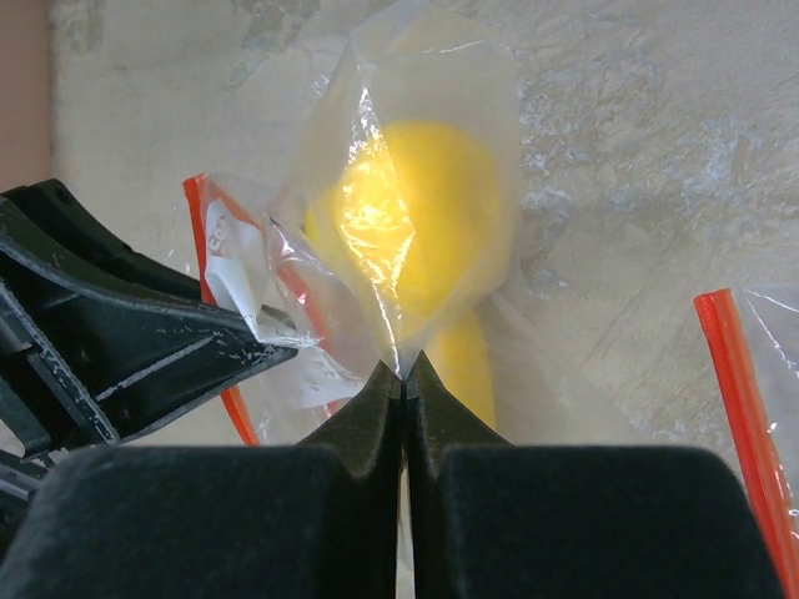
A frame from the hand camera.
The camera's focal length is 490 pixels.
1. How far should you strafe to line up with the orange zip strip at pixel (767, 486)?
right 0.123m
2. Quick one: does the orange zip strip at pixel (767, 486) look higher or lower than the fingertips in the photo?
lower
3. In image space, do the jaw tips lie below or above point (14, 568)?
above
